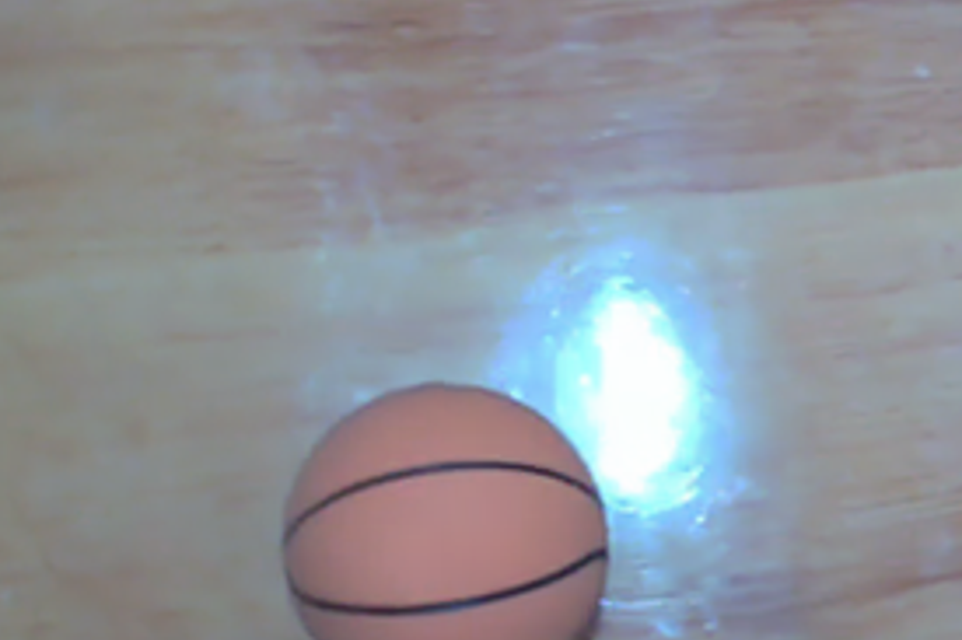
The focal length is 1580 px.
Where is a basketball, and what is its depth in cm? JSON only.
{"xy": [442, 519], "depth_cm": 26.6}
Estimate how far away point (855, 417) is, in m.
0.32
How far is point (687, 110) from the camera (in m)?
0.33
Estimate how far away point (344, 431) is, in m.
0.28
